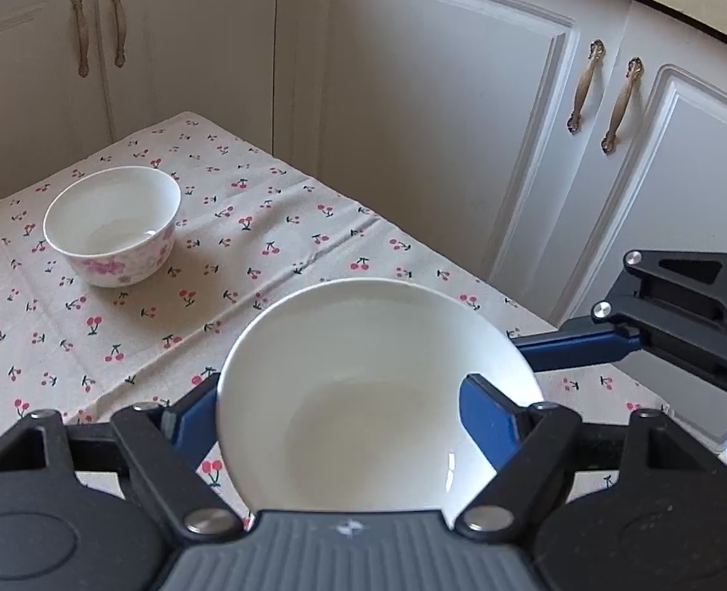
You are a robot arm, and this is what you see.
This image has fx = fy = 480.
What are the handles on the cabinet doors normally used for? Pulling the doors open
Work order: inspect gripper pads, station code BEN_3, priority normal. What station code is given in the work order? BEN_3
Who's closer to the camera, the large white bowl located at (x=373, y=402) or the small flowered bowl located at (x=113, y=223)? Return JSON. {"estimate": "large white bowl"}
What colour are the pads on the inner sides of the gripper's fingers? Dark blue
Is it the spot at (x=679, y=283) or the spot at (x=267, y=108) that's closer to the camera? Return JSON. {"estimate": "spot at (x=679, y=283)"}
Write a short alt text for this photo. A robot gripper reaches around a large bowl on a cherry-patterned cloth, with a smaller bowl behind it.
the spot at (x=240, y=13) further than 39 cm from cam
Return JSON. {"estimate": true}
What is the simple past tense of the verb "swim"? Swam
